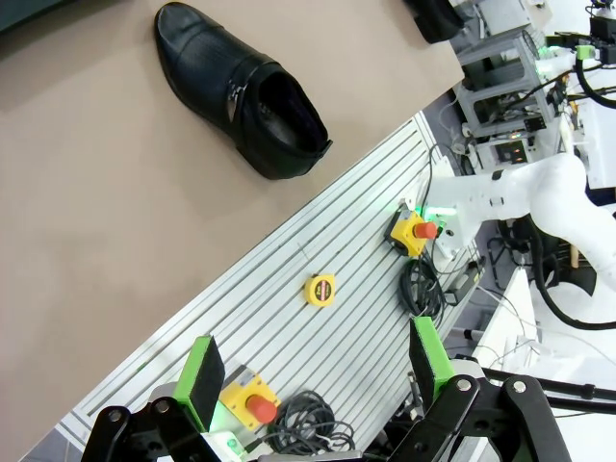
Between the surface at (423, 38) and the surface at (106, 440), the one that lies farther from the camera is the surface at (423, 38).
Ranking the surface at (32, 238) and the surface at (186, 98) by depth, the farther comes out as the surface at (186, 98).
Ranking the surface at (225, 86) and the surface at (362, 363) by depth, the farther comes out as the surface at (362, 363).
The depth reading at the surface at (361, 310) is 73.0 cm.
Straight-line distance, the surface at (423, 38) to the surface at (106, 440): 85.4 cm.
